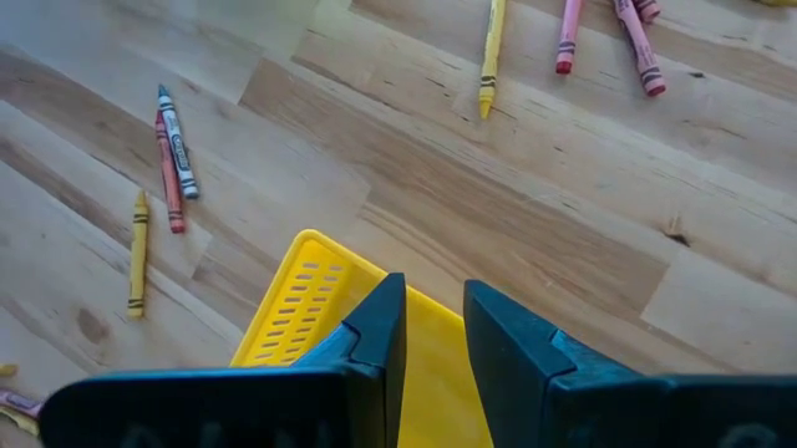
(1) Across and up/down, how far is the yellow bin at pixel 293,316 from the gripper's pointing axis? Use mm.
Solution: left: 75 mm, then down: 73 mm
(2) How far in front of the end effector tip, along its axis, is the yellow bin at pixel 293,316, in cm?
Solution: 9.9 cm
